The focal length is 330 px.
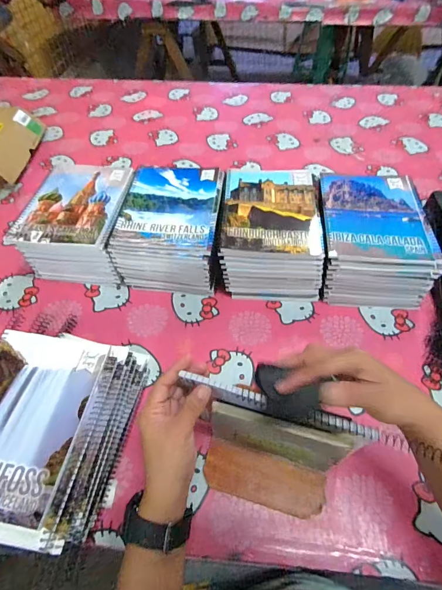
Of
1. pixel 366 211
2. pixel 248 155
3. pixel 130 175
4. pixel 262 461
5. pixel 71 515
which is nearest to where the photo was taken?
pixel 71 515

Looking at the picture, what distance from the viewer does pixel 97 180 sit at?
1.943ft

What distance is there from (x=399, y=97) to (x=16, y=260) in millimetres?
1126

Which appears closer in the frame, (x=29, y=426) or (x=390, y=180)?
(x=29, y=426)

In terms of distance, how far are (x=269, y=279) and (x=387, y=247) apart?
0.584 feet

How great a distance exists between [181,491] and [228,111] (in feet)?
3.232

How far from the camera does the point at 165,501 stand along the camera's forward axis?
0.313 meters

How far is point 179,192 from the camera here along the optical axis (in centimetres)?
56.7

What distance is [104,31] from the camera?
1.928m

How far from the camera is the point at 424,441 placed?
29.3 cm

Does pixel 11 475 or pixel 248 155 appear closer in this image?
pixel 11 475

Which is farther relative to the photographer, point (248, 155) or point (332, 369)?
point (248, 155)

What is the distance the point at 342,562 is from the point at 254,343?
0.282 metres

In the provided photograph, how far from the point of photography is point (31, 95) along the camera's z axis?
1041 millimetres

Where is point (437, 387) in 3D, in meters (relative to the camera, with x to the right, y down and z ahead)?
(0.312, 0.133, 0.480)

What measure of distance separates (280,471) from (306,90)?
1.081 metres

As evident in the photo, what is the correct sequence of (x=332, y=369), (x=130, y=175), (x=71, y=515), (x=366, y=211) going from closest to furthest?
1. (x=332, y=369)
2. (x=71, y=515)
3. (x=366, y=211)
4. (x=130, y=175)

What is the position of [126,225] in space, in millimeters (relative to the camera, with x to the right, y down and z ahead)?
(-146, -108, 517)

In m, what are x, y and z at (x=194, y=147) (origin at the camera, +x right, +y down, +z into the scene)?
(-0.069, -0.380, 0.860)

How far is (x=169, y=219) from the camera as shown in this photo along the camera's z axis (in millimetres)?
528

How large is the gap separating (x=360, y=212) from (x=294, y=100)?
26.03 inches

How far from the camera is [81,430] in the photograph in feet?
1.234

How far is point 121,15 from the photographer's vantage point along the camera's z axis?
1.705 metres
